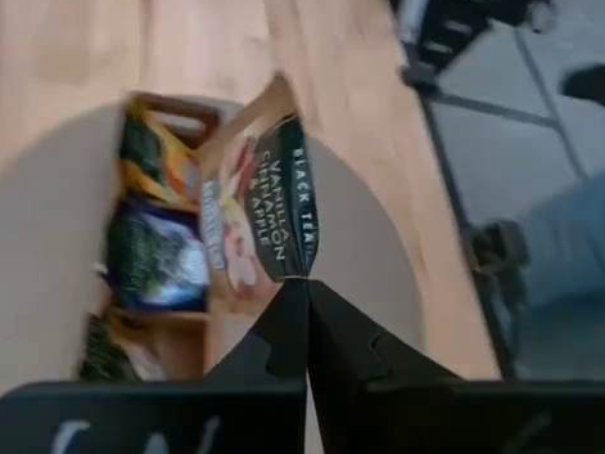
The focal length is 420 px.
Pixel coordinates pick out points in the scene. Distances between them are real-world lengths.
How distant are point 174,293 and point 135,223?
0.163ft

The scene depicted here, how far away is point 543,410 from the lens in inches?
1.44

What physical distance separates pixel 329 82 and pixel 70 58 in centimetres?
27.1

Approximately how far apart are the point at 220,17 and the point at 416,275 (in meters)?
0.348

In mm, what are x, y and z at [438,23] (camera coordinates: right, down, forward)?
(216, -325, 683)

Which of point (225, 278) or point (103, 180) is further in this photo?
point (103, 180)

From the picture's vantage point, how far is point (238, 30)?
0.459 meters

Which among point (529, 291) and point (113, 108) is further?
point (529, 291)

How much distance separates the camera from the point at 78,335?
0.272 meters

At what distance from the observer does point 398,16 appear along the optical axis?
0.590 m

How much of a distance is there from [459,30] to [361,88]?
315 mm

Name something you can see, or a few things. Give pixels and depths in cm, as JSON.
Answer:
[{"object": "tea packet", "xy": [258, 205], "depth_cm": 11.8}]

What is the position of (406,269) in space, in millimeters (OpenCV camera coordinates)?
(100, 41, 415)

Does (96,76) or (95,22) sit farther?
(95,22)

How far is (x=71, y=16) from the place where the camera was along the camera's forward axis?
0.375m

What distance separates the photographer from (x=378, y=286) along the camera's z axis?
15.42 inches

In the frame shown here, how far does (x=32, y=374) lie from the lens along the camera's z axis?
0.252m

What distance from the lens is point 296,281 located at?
0.103m
